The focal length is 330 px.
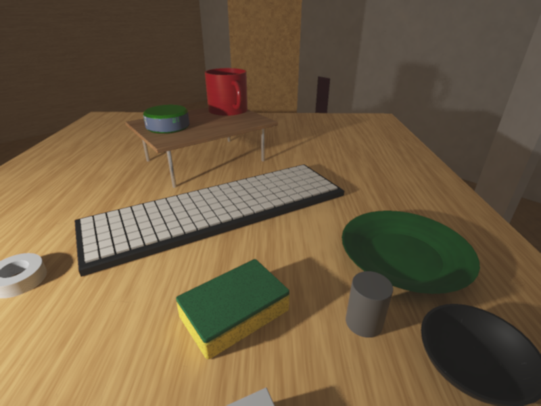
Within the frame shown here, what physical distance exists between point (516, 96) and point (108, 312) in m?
1.601

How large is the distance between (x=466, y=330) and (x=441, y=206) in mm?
279

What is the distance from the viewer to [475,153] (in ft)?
7.251

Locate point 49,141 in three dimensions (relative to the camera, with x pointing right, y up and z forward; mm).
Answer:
(-565, 156, 836)

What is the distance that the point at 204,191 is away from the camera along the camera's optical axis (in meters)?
0.585

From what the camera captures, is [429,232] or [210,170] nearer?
[429,232]

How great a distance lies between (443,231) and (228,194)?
34.6 cm

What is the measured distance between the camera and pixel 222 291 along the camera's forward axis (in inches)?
14.25

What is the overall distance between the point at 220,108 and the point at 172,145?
190 millimetres

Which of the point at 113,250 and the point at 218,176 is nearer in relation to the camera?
the point at 113,250

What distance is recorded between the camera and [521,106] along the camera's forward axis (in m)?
1.289

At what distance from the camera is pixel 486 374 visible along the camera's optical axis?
1.019 ft

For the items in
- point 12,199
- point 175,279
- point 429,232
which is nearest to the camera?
point 175,279

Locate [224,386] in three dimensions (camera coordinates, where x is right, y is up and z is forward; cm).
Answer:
(-4.2, -17.0, 30.5)

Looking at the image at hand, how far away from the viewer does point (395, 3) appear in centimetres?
222.6

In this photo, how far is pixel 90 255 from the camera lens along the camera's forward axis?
0.435m

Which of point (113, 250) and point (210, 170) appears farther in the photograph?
point (210, 170)

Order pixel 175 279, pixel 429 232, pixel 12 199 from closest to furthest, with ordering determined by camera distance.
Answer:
1. pixel 175 279
2. pixel 429 232
3. pixel 12 199

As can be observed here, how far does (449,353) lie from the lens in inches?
12.96

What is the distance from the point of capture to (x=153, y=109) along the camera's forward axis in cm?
64.1

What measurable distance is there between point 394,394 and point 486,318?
0.435 feet

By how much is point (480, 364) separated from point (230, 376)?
0.242 metres

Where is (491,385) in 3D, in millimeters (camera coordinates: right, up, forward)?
(204, -168, 302)
